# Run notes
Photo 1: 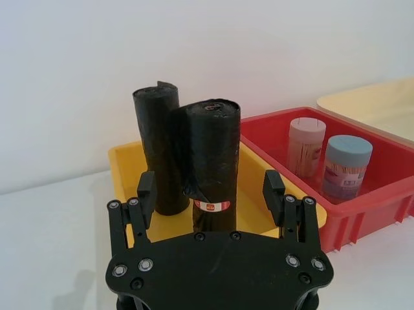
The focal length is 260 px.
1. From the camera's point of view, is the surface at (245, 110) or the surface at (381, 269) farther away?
surface at (245, 110)
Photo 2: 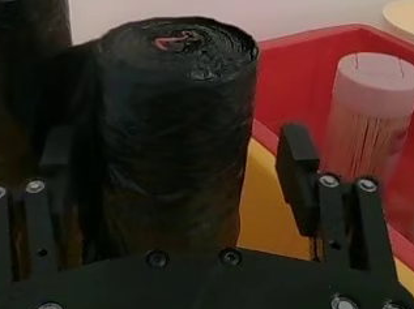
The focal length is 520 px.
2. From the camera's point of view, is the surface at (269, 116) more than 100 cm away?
No.
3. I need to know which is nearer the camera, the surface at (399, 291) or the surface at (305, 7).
surface at (399, 291)
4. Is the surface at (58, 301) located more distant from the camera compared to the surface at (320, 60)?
No.
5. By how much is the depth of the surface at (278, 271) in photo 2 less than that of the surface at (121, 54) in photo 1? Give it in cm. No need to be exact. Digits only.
25
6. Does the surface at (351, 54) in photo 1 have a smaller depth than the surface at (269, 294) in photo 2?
No.
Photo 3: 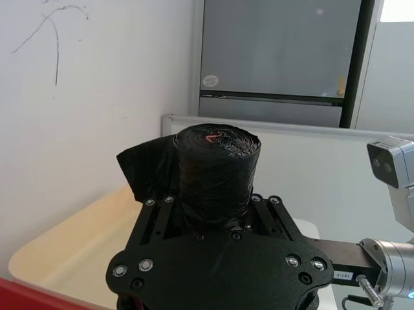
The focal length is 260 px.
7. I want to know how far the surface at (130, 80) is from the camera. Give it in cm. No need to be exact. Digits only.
70
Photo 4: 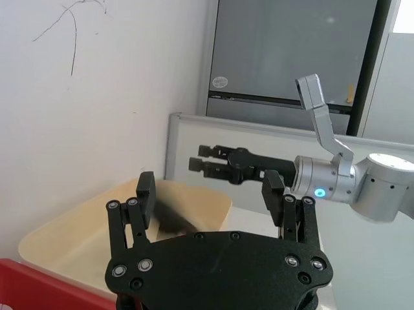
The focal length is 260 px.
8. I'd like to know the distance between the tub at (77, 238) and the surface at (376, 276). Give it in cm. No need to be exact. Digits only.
86
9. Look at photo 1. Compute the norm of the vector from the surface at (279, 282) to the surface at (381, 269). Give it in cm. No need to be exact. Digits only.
26
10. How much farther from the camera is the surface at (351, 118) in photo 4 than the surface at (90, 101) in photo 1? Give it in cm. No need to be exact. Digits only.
70
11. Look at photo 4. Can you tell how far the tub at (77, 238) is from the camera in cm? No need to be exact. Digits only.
49
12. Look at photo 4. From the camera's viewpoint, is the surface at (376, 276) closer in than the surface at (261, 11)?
Yes.
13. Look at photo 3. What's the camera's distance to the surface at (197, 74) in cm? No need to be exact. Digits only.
118
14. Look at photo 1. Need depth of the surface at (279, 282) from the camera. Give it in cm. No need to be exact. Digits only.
10
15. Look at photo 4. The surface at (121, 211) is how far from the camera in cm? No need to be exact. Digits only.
15
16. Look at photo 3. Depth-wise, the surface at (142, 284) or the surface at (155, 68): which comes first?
surface at (142, 284)
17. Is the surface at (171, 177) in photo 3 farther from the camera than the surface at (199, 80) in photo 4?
No.
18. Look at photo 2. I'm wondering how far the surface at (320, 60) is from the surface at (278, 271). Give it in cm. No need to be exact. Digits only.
38
